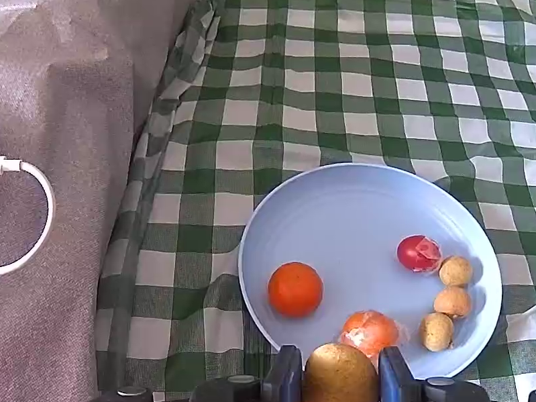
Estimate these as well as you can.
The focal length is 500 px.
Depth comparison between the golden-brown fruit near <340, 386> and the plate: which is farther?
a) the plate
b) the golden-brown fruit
a
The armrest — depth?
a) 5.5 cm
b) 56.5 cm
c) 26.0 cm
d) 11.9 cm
c
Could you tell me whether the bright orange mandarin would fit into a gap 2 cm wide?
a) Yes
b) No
b
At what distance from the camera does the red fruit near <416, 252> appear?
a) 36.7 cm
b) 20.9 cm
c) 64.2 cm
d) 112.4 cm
a
